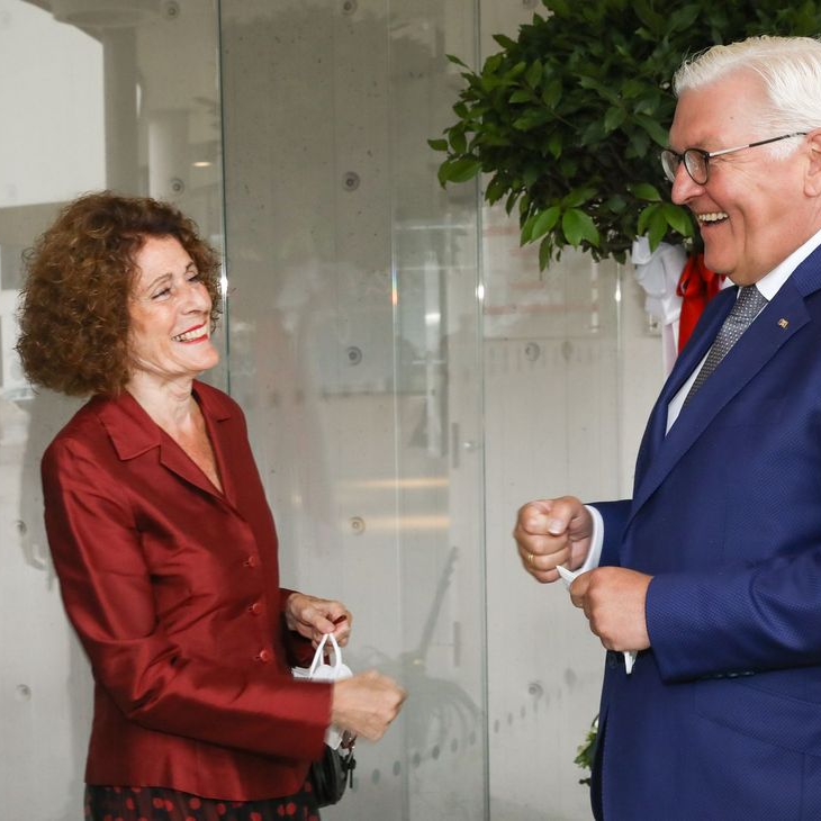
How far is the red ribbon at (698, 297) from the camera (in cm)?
269.5
